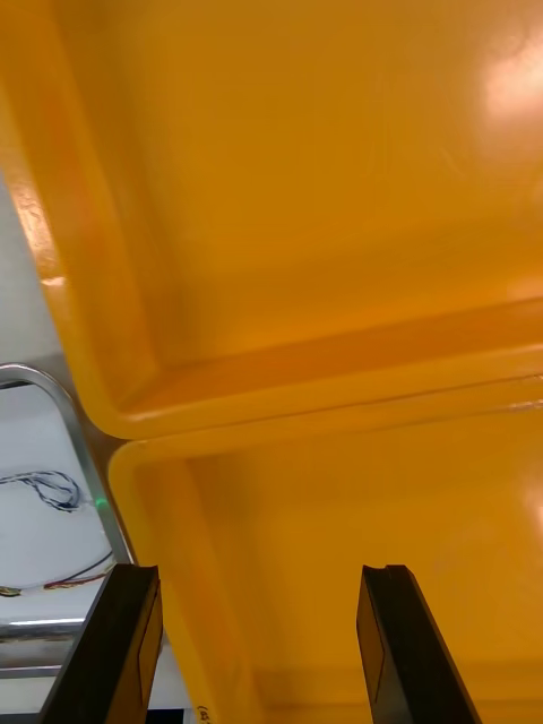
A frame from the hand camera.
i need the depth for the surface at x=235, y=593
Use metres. Approx. 0.342 m
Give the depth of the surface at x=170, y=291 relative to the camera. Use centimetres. Approx. 28.1 cm
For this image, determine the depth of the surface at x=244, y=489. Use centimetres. Approx. 31.5 cm
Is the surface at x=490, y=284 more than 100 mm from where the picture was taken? Yes
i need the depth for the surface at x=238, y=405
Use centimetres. Approx. 22.7 cm
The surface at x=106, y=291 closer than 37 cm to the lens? Yes
